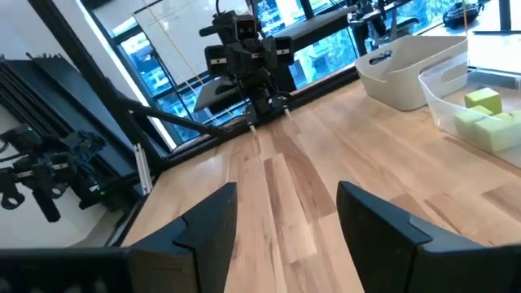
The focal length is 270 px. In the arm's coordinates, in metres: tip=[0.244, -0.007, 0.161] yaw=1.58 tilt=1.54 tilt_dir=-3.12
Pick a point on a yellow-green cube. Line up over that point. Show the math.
Yellow-green cube: at (498, 127)
Going straight down, the gripper lands: below the picture
Error right in the picture: about 0.208 m
Error up in the picture: about 0.178 m
Picture right, in the arm's axes = (cos(yaw), sin(yaw)) = (cos(1.58), sin(1.58)) = (-0.009, 1.000)
Picture up, in the arm's axes = (-sin(yaw), cos(yaw)) = (-1.000, -0.009)
Move = error right * picture right + error up * picture up = 0.208 * (-0.009, 1.000) + 0.178 * (-1.000, -0.009) = (-0.180, 0.206) m
Target = tip + move = (0.244, -0.007) + (-0.180, 0.206) = (0.064, 0.199) m
Length of the move = sqrt((-0.180)^2 + 0.206^2) = 0.274 m
Lined up before the move (within 0.02 m)? 0.274 >= 0.02, so no
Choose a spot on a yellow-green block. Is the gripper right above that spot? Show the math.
Yellow-green block: at (485, 98)
Going straight down, the gripper lands: below the picture
Error right in the picture: about 0.252 m
Error up in the picture: about 0.257 m
Picture right, in the arm's axes = (cos(yaw), sin(yaw)) = (cos(1.58), sin(1.58)) = (-0.009, 1.000)
Picture up, in the arm's axes = (-sin(yaw), cos(yaw)) = (-1.000, -0.009)
Move = error right * picture right + error up * picture up = 0.252 * (-0.009, 1.000) + 0.257 * (-1.000, -0.009) = (-0.259, 0.250) m
Target = tip + move = (0.244, -0.007) + (-0.259, 0.250) = (-0.015, 0.243) m
Length of the move = sqrt((-0.259)^2 + 0.250^2) = 0.360 m
Lined up (within 0.02 m)? 0.360 >= 0.02, so no
